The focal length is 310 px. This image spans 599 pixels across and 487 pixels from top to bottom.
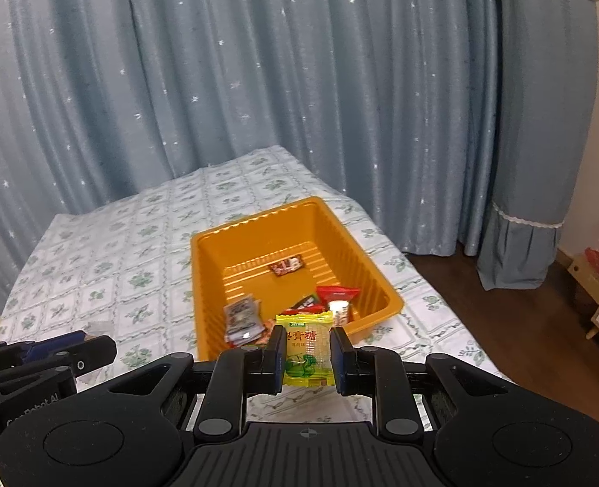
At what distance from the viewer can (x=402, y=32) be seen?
0.92 meters

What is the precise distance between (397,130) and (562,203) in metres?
0.76

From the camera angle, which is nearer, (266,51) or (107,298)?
(107,298)

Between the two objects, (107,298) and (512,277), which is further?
(512,277)

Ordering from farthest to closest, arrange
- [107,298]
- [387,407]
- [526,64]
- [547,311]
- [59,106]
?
[547,311] → [526,64] → [59,106] → [107,298] → [387,407]

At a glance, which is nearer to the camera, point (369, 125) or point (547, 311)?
point (369, 125)

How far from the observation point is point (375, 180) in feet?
3.63

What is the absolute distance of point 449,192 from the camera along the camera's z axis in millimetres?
1312

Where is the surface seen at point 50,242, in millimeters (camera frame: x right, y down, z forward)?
(-729, -14, 727)

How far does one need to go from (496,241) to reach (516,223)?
15.3 centimetres

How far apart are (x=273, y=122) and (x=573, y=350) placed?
152.0cm

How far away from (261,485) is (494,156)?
1.46 m

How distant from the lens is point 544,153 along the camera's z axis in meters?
0.89

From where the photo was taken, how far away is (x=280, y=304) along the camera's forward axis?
436 millimetres

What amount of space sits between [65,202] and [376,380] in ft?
3.63

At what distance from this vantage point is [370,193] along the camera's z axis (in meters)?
1.15

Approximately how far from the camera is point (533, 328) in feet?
3.62

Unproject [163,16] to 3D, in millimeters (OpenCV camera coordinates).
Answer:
(-390, -655, 682)

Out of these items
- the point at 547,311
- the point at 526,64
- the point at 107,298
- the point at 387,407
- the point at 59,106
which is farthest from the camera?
the point at 547,311

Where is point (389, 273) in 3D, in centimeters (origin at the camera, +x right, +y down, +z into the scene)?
(12.7, 4.2, 43.9)

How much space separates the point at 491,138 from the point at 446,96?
26.1cm

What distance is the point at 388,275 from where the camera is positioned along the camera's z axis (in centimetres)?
43.7

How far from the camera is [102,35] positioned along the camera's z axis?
60.2 cm
